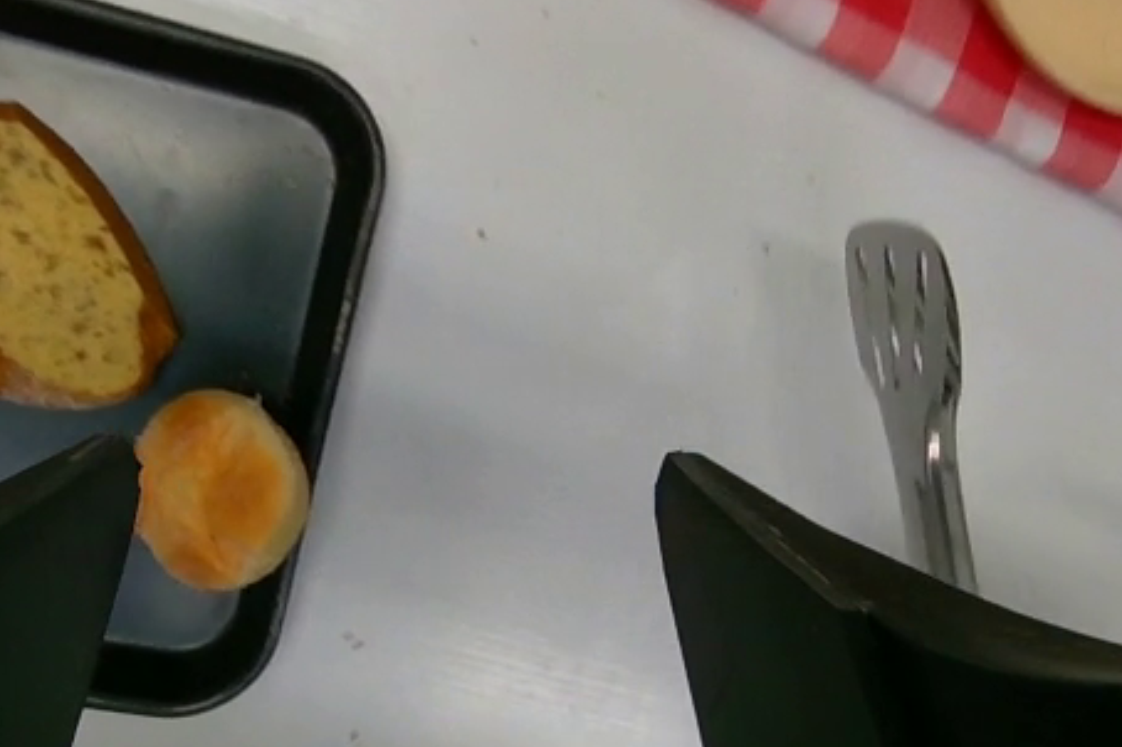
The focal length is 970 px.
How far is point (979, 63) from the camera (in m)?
0.38
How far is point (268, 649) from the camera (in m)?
0.35
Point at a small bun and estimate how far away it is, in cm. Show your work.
Location: (223, 483)
Edges: (222, 392), (222, 589)
Size in the image = 589 - 392 = 197 px
True size ≈ 6.6 cm
Distance from the camera = focal length × true size / size in the image = 970 × 6.6 / 197 = 32.5 cm
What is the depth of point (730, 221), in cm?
38.5
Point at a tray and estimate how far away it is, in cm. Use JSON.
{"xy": [236, 149], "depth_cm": 34.8}
